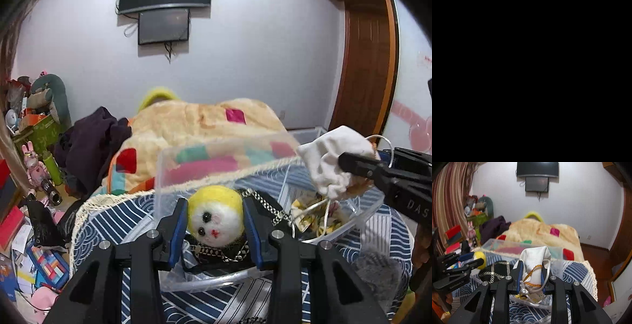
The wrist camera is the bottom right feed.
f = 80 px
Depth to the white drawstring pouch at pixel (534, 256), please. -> 11.2 cm
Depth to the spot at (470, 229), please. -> 79.7 cm
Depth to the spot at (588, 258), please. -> 117.1 cm
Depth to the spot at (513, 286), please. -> 6.8 cm
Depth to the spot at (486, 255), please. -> 25.6 cm
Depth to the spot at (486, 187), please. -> 118.2 cm
